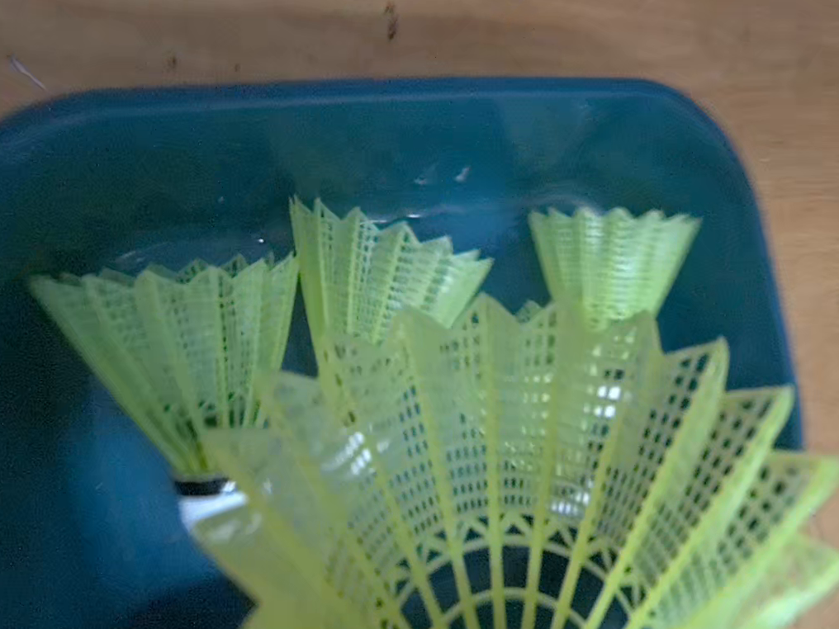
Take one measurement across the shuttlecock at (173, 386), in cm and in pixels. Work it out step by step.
Actual span ≈ 5.3 cm
Endpoints: (162, 268), (183, 480)
Apparent span = √((183 - 162)² + (480 - 268)²) = 213 px
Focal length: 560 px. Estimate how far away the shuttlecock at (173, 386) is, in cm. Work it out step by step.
Depth = focal length · actual span / apparent span = 560 · 5.3 / 213 = 13.9 cm
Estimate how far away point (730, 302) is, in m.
0.212
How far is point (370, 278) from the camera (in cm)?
17.5
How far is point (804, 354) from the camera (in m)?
0.316
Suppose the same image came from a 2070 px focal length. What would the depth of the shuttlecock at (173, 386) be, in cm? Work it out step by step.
Depth = focal length · actual span / apparent span = 2070 · 5.3 / 213 = 51.5 cm
